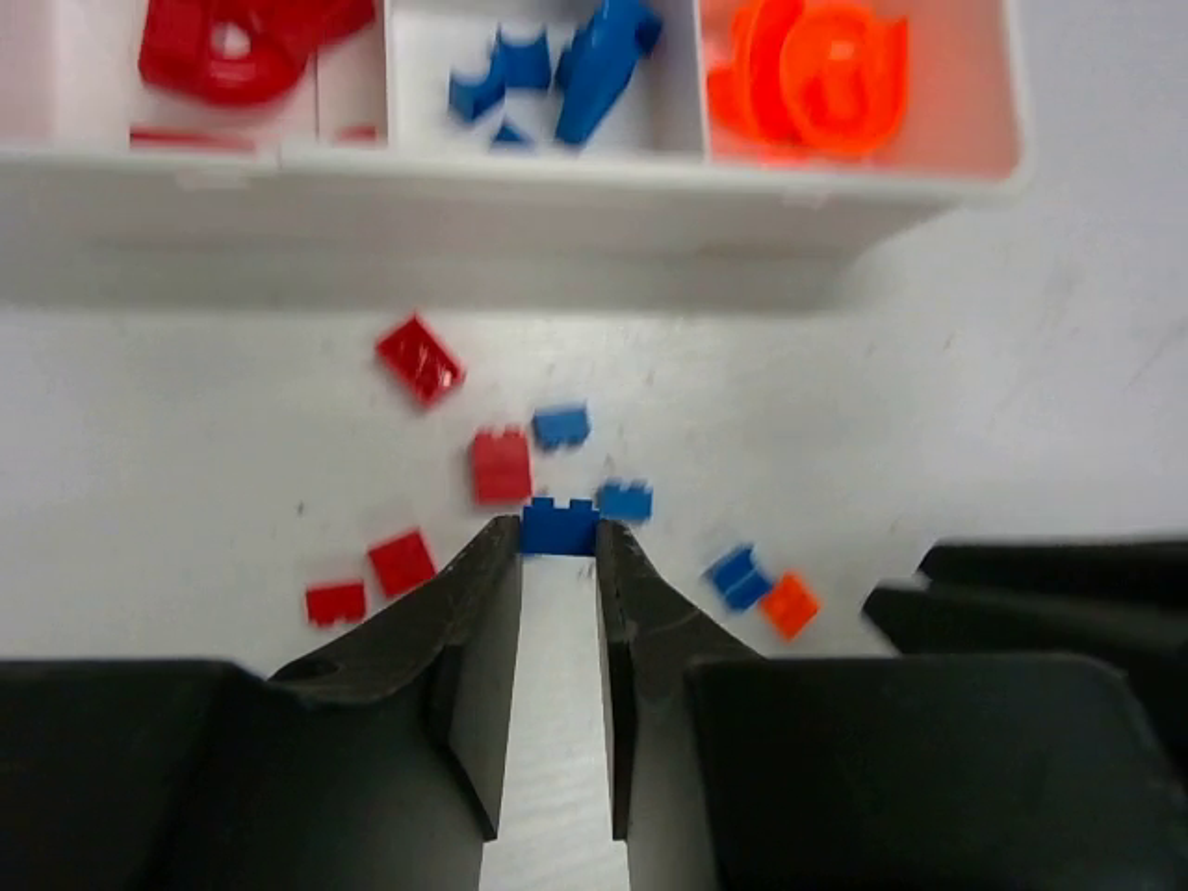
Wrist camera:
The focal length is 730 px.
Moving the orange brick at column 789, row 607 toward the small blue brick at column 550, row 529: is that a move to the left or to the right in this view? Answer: Left.
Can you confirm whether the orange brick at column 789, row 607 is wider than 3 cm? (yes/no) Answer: No.
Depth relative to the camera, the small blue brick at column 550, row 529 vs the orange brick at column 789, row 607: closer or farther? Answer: Closer.
